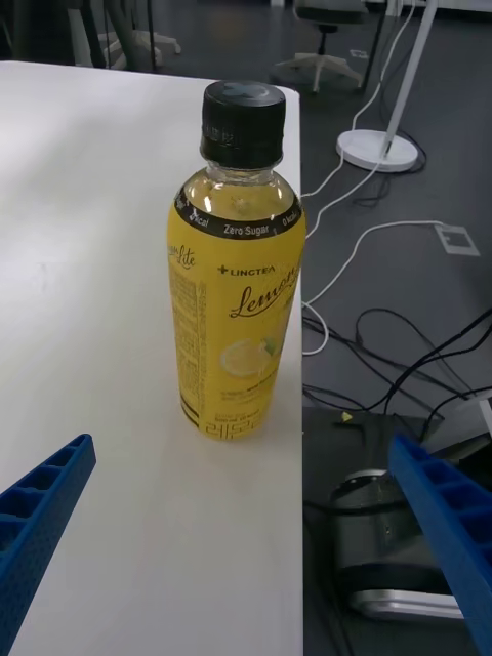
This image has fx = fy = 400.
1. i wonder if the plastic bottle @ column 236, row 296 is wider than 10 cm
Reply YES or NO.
NO.
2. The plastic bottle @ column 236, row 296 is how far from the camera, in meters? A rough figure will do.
It's roughly 0.17 m from the lens.
